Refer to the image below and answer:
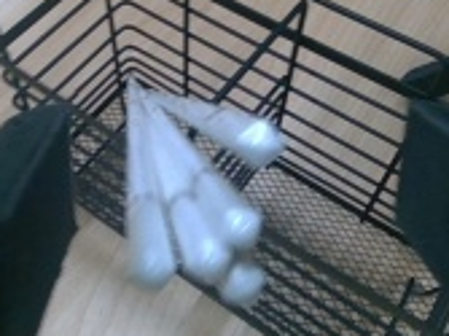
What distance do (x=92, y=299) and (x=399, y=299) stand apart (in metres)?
0.159

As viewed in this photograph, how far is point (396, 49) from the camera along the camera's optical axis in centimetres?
40.6

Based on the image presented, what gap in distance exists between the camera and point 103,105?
1.083 ft

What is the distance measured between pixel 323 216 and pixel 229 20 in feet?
0.532

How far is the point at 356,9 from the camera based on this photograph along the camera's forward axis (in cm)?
42.7

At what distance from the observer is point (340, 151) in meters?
0.365

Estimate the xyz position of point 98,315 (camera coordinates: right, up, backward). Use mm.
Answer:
(-65, -75, -301)

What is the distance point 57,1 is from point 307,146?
183 millimetres

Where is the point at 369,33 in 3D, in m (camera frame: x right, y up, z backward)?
(0.102, 0.096, -0.413)

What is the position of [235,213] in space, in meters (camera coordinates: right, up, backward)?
(0.002, -0.008, -0.112)

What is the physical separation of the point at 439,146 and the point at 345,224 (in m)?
0.255

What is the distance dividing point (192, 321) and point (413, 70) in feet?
0.664

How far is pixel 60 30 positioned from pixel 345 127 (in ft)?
0.680

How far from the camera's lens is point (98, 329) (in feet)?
0.977

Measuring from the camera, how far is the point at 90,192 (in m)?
0.308

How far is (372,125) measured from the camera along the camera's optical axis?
376mm

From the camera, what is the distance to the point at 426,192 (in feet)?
0.313

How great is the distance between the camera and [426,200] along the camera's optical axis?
9.5 cm
